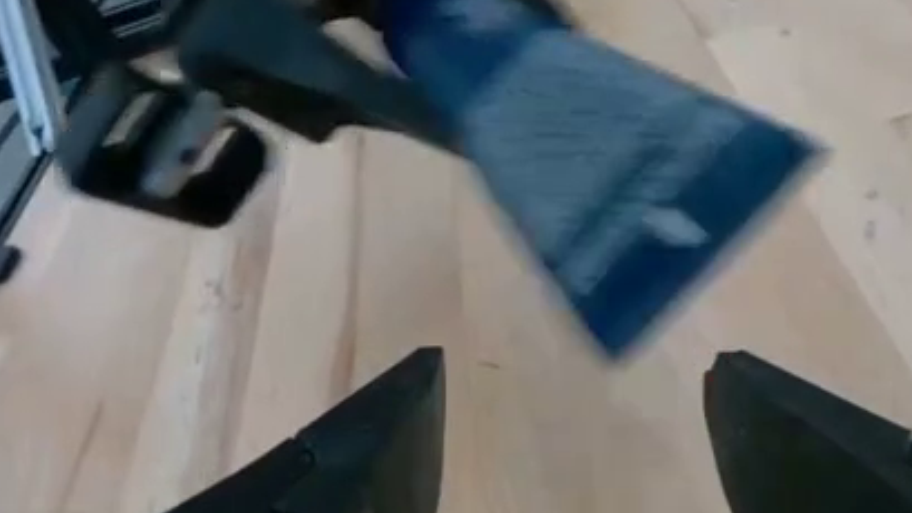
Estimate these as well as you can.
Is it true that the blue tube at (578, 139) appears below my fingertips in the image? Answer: No.
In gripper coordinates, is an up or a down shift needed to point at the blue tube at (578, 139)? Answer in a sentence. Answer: To aim directly at the blue tube at (578, 139), the end effector must shift, in its own frame, up.
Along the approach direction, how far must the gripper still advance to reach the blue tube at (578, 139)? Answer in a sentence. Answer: The blue tube at (578, 139) lies ahead of the gripper tips, along the gripper axis, by 0.030m.
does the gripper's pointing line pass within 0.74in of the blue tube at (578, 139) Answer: no
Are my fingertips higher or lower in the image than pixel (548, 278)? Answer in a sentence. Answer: In the image, the fingertips appear lower than pixel (548, 278).
